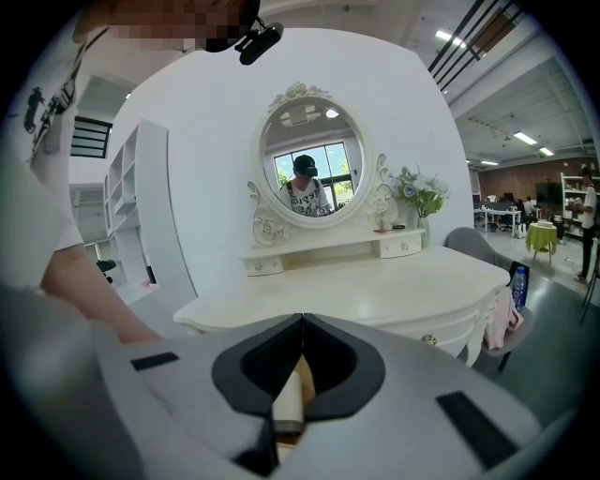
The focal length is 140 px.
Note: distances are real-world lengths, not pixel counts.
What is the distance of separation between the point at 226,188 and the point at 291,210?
37.7 cm

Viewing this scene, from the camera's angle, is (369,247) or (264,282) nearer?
(264,282)

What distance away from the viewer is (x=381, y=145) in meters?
0.49

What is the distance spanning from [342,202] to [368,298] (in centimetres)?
42.6

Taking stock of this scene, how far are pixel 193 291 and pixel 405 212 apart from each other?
1390 millimetres

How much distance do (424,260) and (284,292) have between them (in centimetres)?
48.0

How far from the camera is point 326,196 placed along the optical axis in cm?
60.4

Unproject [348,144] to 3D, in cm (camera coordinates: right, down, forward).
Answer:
(20.5, -43.4, 54.3)

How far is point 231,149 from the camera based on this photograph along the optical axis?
0.62 m

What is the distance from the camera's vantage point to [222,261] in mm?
764

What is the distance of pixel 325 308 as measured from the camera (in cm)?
29.8

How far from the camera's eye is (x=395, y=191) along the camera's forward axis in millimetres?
517

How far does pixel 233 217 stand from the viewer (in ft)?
2.26

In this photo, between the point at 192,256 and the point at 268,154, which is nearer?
the point at 268,154

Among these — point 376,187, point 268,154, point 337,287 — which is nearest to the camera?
point 337,287

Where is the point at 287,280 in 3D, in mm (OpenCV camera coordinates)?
(-52, 136, 483)

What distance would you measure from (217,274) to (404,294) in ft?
3.06

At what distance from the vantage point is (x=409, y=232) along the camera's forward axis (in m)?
0.44

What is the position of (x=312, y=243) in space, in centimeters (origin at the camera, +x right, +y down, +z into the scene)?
(4.1, 0.5, 55.3)

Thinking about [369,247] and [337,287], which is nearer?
[337,287]

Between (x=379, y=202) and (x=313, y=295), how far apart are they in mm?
463

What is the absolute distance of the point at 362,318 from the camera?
0.25 metres

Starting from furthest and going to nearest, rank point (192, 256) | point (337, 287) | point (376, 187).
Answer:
1. point (192, 256)
2. point (376, 187)
3. point (337, 287)
